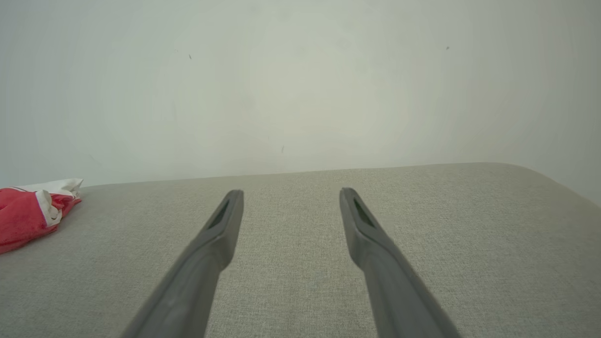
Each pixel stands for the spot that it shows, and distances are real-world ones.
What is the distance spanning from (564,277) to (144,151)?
86.9 centimetres

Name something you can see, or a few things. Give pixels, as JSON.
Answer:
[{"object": "garment", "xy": [25, 213]}]

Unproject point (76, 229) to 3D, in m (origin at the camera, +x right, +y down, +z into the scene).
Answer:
(-0.356, 0.096, 0.361)

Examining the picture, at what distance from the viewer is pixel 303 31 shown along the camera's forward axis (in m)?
0.546

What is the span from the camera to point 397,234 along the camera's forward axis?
0.276 m

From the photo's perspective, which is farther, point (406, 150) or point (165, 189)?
point (406, 150)

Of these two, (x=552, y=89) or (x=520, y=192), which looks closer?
(x=520, y=192)

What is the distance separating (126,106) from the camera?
0.653 m

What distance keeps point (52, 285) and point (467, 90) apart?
0.794m

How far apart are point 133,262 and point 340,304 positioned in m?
0.251

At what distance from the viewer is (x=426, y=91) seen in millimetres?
556

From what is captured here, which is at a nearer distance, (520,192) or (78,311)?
(78,311)

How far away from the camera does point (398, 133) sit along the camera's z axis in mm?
596

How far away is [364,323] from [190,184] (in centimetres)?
41.7

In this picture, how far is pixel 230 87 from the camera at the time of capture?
606mm

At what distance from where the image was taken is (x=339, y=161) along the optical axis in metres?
0.638

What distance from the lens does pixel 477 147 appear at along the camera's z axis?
58.2 cm

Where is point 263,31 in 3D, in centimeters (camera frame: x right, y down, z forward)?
(-8.2, -30.6, 55.5)
